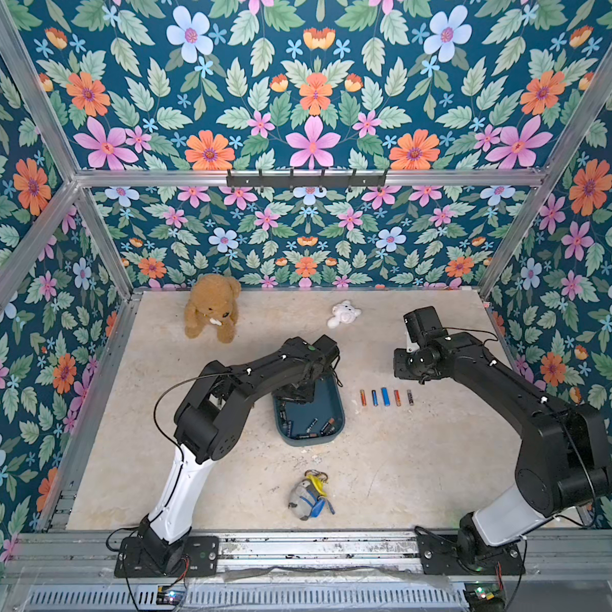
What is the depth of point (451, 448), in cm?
90.2
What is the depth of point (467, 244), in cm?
113.7
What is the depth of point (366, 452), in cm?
89.5
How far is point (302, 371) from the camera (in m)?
0.703
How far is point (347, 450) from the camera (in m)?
0.896
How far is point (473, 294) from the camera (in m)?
1.237
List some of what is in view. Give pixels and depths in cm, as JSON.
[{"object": "small white plush bunny", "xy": [343, 312], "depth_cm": 112.7}]
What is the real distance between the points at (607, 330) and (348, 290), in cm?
67.2
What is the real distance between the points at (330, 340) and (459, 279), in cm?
65.6
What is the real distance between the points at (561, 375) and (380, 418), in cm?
46.7
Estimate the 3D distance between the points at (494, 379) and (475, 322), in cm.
65.9
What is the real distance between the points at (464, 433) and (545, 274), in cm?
47.1
